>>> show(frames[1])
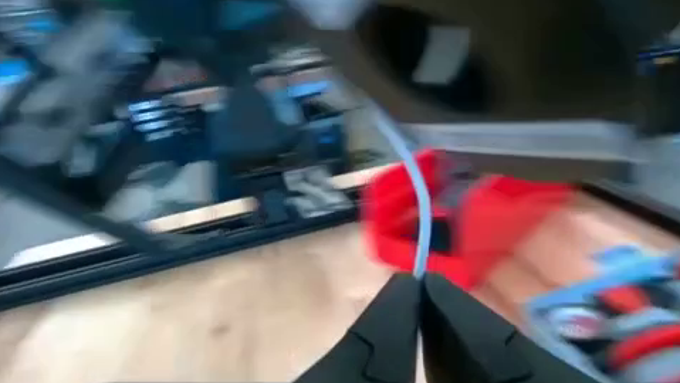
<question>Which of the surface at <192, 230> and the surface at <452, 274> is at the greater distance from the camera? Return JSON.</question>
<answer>{"estimate": "surface at <192, 230>"}</answer>
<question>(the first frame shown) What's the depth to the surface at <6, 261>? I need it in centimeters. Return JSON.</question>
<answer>{"estimate_cm": 60.7}</answer>
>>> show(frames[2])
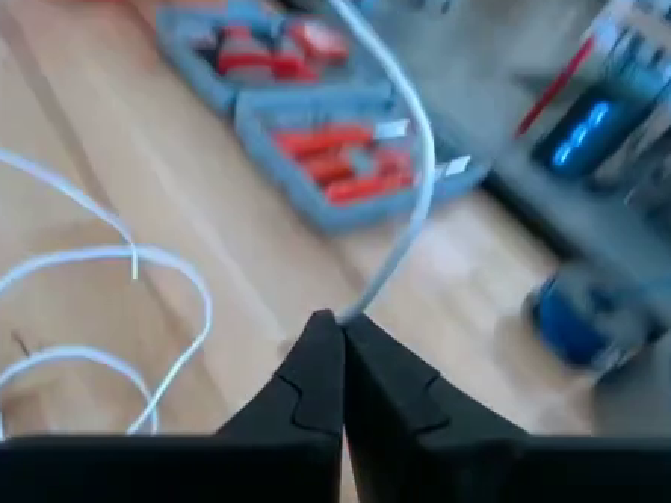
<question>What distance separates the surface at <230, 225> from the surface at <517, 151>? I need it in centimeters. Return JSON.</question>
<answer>{"estimate_cm": 251.4}</answer>
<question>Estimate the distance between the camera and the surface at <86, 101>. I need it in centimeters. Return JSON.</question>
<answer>{"estimate_cm": 31.5}</answer>
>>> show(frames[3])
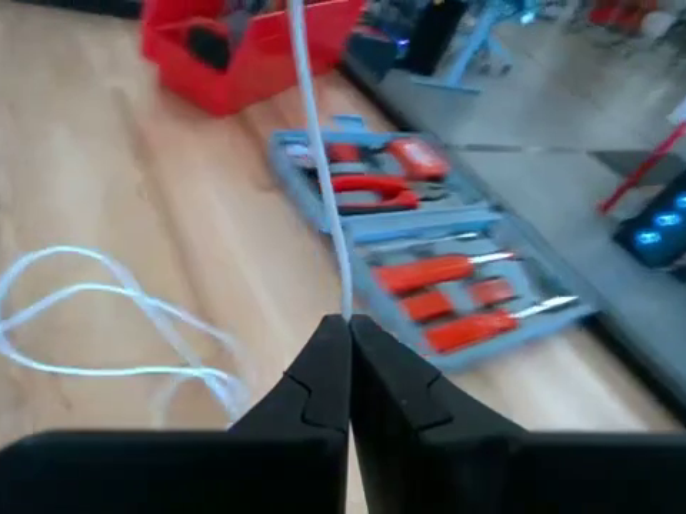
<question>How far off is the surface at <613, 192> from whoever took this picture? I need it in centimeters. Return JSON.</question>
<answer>{"estimate_cm": 305.5}</answer>
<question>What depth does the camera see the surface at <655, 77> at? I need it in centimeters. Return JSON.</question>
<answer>{"estimate_cm": 437.6}</answer>
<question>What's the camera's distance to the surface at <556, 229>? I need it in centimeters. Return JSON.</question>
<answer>{"estimate_cm": 240.0}</answer>
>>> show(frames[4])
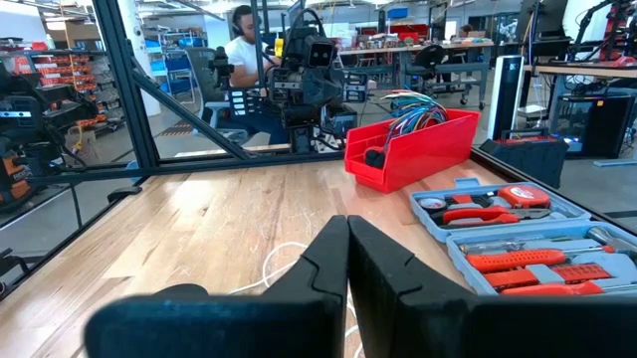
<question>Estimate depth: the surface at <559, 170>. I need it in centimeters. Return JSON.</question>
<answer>{"estimate_cm": 211.5}</answer>
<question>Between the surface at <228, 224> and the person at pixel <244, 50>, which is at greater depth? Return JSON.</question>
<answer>{"estimate": "person at pixel <244, 50>"}</answer>
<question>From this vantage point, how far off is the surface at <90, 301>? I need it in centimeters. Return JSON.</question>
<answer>{"estimate_cm": 35.1}</answer>
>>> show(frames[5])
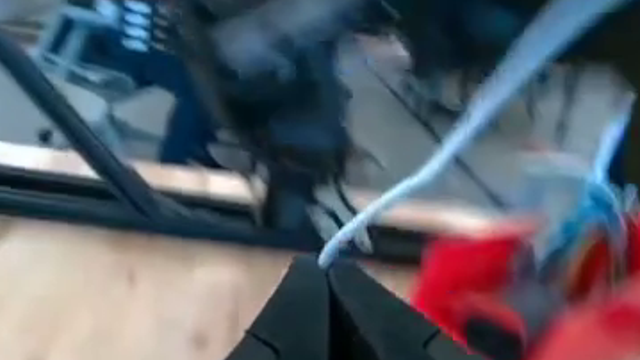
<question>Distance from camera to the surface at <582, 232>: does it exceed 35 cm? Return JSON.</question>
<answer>{"estimate": true}</answer>
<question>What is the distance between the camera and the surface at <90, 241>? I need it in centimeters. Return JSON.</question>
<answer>{"estimate_cm": 50.8}</answer>
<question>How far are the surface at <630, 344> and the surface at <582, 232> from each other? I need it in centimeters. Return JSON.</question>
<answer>{"estimate_cm": 10.6}</answer>
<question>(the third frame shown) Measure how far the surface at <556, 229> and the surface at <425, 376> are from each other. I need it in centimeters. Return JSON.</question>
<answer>{"estimate_cm": 255.4}</answer>
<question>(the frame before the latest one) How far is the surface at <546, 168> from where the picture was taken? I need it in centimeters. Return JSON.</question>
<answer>{"estimate_cm": 209.0}</answer>
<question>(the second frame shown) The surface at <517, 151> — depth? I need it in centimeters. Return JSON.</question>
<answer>{"estimate_cm": 255.5}</answer>
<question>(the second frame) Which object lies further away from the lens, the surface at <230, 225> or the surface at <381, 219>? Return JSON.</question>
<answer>{"estimate": "surface at <381, 219>"}</answer>
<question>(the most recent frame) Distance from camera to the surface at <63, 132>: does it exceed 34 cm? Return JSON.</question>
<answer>{"estimate": true}</answer>
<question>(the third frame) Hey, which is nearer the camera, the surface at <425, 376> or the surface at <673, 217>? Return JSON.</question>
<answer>{"estimate": "surface at <425, 376>"}</answer>
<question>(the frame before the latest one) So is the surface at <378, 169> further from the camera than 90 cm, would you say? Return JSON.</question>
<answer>{"estimate": false}</answer>
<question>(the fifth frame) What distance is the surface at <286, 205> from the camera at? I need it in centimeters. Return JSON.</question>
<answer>{"estimate_cm": 56.7}</answer>
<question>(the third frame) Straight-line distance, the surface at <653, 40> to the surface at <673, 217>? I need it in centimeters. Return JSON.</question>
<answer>{"estimate_cm": 297.6}</answer>
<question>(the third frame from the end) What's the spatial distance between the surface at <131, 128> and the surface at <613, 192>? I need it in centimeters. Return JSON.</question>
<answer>{"estimate_cm": 328.5}</answer>
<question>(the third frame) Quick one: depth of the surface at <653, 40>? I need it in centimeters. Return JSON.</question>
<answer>{"estimate_cm": 455.9}</answer>
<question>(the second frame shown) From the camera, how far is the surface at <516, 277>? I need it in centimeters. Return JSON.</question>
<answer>{"estimate_cm": 33.7}</answer>
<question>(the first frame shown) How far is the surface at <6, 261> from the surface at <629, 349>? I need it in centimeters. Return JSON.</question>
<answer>{"estimate_cm": 68.7}</answer>
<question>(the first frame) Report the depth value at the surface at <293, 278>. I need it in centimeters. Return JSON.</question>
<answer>{"estimate_cm": 46.9}</answer>
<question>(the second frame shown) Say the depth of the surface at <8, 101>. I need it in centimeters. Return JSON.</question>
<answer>{"estimate_cm": 28.6}</answer>
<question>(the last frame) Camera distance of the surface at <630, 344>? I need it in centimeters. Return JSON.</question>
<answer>{"estimate_cm": 51.7}</answer>
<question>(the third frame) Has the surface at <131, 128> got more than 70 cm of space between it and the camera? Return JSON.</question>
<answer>{"estimate": false}</answer>
